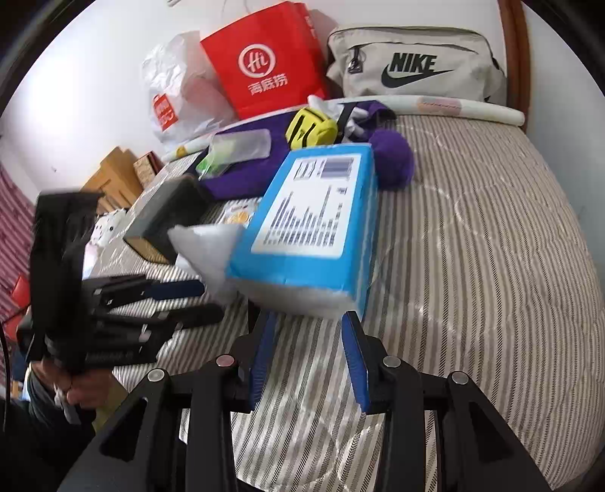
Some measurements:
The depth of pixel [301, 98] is 42.9 centimeters.
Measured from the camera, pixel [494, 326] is 12.9 centimeters away.
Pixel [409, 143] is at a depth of 28.5 centimeters.
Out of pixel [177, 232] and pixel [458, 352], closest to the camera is pixel [458, 352].
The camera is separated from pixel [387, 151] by 21.5 centimeters.
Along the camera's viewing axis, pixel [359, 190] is 16.4 centimeters out.
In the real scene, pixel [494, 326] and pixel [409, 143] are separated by 26.7 centimeters, point to point.
